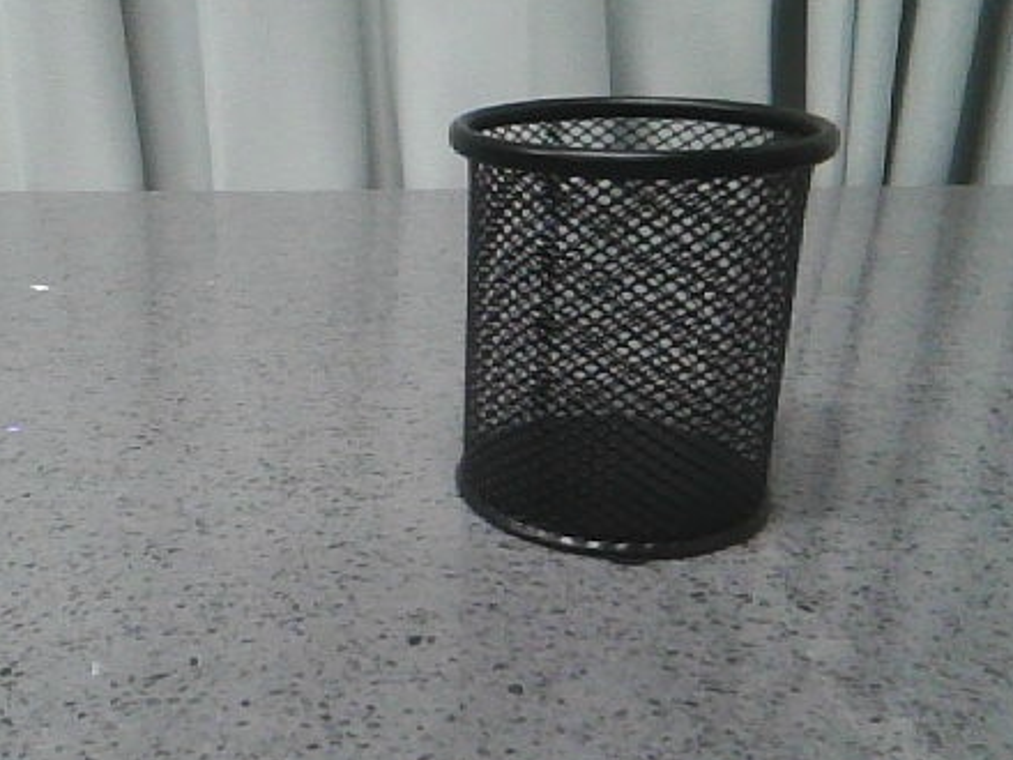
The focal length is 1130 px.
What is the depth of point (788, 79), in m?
0.770
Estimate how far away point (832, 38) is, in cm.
65.2
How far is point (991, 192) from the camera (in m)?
0.693
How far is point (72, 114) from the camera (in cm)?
65.3
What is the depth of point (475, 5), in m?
0.634
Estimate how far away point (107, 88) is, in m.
0.650
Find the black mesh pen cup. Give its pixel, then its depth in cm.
(631, 312), 24.9 cm
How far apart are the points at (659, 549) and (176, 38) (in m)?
0.529
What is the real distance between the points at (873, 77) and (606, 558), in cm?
52.1
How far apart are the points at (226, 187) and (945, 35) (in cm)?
43.1
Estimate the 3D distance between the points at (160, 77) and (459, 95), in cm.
18.7
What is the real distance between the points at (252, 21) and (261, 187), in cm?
9.2
